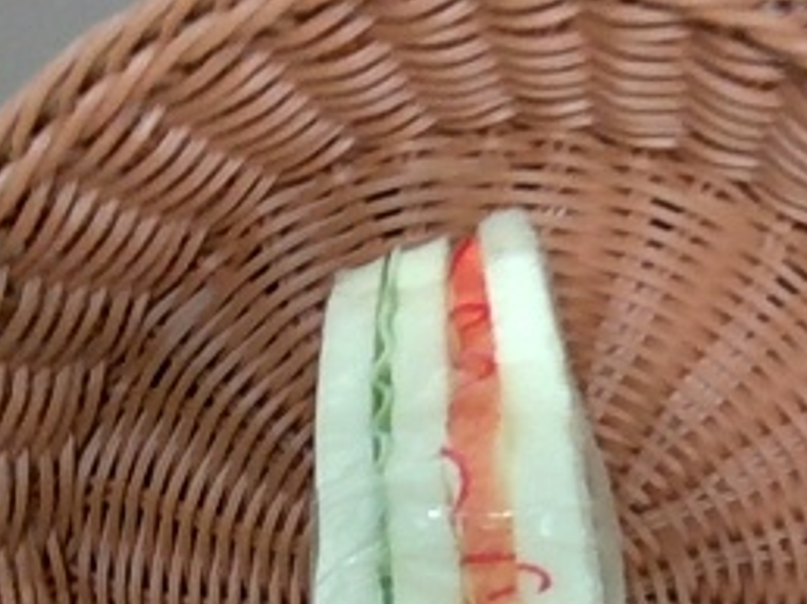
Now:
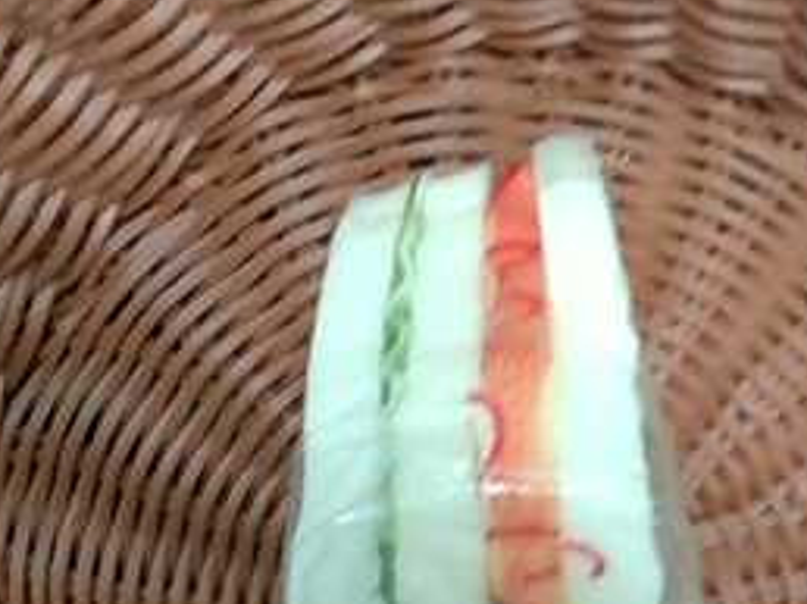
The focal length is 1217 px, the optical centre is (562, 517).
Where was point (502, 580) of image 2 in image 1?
[472, 598]
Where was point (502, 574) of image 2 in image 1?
[472, 593]
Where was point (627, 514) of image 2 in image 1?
[566, 540]
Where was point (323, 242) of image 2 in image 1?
[319, 309]
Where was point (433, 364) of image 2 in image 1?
[411, 424]
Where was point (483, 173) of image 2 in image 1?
[442, 246]
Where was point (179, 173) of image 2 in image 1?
[196, 259]
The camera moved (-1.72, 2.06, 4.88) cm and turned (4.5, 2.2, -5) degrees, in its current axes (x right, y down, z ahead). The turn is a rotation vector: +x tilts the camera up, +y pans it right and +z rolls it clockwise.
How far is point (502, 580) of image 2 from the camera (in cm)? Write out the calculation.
In image 1: (472, 598)
Lens distortion: small
Without the rotation = (472, 598) rotated by (-4.5, -2.2, 5) degrees = (413, 685)
Disparity in y = 685 - 580 = 105 px
Pixels from centre = 685 - 517 = 168 px
Depth = (focal length * move down - pixels from centre * move ahead) / disparity = (1217 * 2.06 - 168 * 4.88) / 105 = (2507.02 - 819.84) / 105 = 1687.18 / 105 = 16.1 cm
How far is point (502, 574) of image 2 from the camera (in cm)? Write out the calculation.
In image 1: (472, 593)
Lens distortion: small
Without the rotation = (472, 593) rotated by (-4.5, -2.2, 5) degrees = (413, 680)
Disparity in y = 680 - 574 = 106 px
Pixels from centre = 680 - 517 = 163 px
Depth = (focal length * move down - pixels from centre * move ahead) / disparity = (1217 * 2.06 - 163 * 4.88) / 106 = (2507.02 - 795.44) / 106 = 1711.58 / 106 = 16.1 cm
